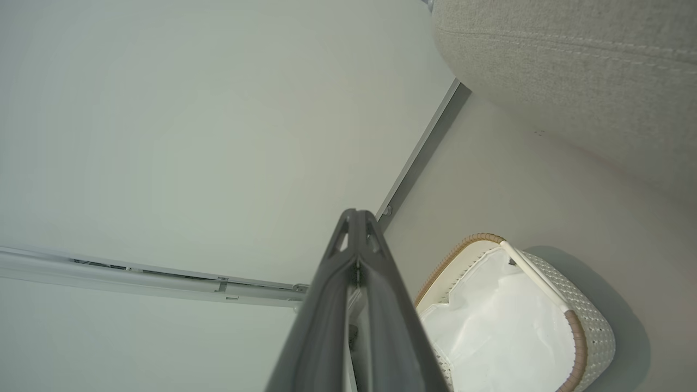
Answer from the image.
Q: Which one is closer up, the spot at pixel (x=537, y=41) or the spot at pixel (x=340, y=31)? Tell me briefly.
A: The spot at pixel (x=537, y=41) is in front.
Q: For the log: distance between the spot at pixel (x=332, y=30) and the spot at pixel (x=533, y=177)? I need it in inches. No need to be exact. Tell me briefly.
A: Close to 21 in.
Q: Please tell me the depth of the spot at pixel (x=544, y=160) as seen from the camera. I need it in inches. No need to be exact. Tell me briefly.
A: Roughly 20 in from the viewpoint.
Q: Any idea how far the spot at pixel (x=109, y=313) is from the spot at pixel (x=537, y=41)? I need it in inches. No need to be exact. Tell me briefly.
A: Somewhere around 40 in.
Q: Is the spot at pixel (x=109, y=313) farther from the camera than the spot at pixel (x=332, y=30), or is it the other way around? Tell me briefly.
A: That's the spot at pixel (x=109, y=313).
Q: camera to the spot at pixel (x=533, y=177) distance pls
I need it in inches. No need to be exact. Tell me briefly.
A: Maybe 21 in.
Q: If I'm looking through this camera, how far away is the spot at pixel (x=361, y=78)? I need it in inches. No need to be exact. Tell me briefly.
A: 25 in.
